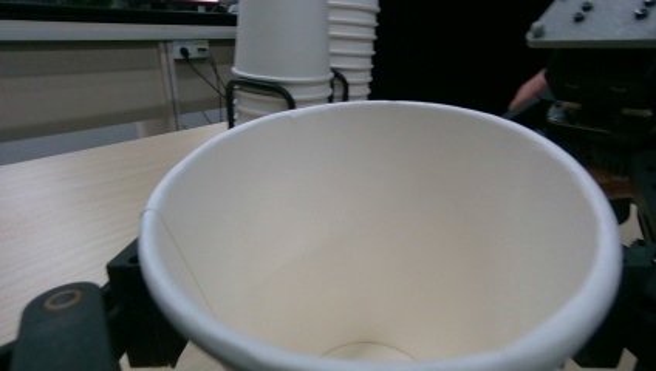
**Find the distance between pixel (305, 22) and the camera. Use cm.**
25.8 centimeters

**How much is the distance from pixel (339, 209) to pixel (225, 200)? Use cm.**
4.9 centimeters

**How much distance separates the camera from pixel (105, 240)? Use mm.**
284 millimeters

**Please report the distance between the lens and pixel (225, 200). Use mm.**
94 millimeters

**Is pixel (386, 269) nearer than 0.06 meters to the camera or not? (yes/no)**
no

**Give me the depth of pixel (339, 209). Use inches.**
5.1 inches

